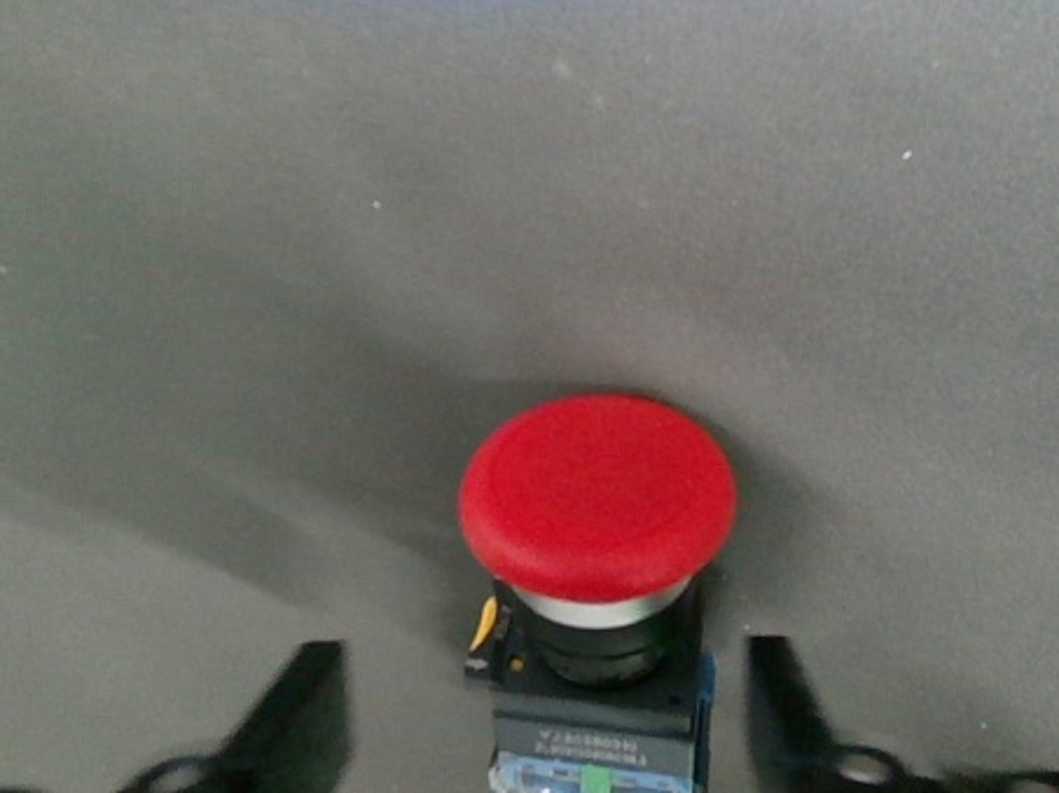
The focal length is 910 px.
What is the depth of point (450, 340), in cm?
13.9
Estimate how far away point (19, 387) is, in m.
0.160
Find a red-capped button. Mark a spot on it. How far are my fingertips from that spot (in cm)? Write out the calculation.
Where the fingertips would meet: at (548, 715), depth: about 16.4 cm
Red-capped button: at (594, 501), depth: about 12.4 cm
Forward = object depth - fingertip depth = 12.4 - 16.4 = -4.0 cm
Right of the fingertips: about 0.9 cm
Down from the fingertips: about -4.5 cm
Distance = sqrt(forward^2 + right^2 + down^2) = sqrt((-4.0)^2 + 0.9^2 + (-4.5)^2) = 6.1 cm
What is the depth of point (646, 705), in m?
0.136
